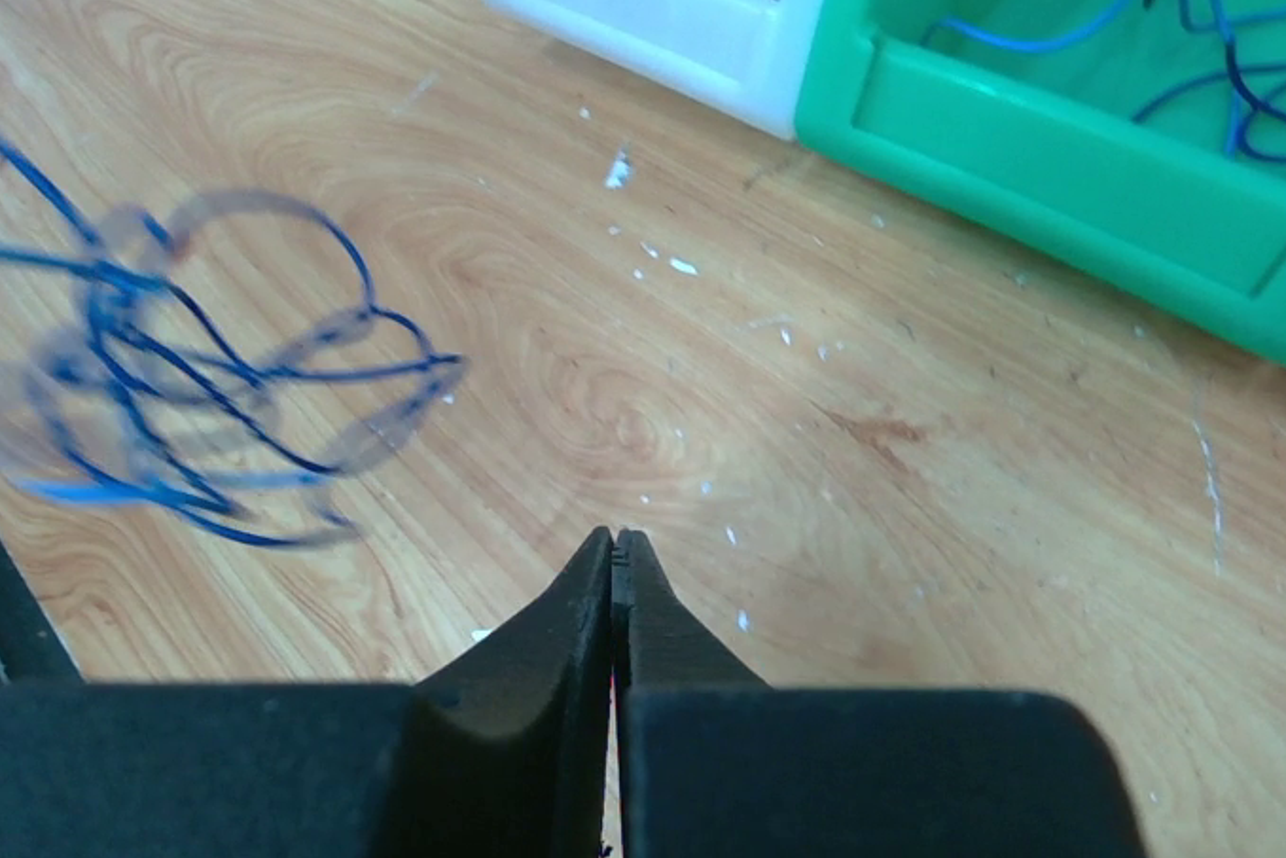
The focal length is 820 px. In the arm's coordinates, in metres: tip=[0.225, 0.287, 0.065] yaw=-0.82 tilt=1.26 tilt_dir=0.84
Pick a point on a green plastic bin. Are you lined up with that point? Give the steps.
Green plastic bin: pixel (997, 129)
Going straight down, the gripper lands at: (694, 607)
Offset right in the image ≈ 0.079 m
Offset up in the image ≈ 0.088 m
Image right, in the arm's axes = (cos(yaw), sin(yaw)) = (cos(-0.82), sin(-0.82)) = (0.682, -0.731)
Image up, in the arm's axes = (-sin(yaw), cos(yaw)) = (0.731, 0.682)
Move = offset right * image right + offset up * image up = 0.079 * (0.682, -0.731) + 0.088 * (0.731, 0.682) = (0.118, 0.002) m
Target = tip + move = (0.225, 0.287) + (0.118, 0.002) = (0.343, 0.289) m
Distance to move = sqrt(0.118^2 + 0.002^2) = 0.118 m
Lined up (within 0.02 m)? 0.118 >= 0.02, so no
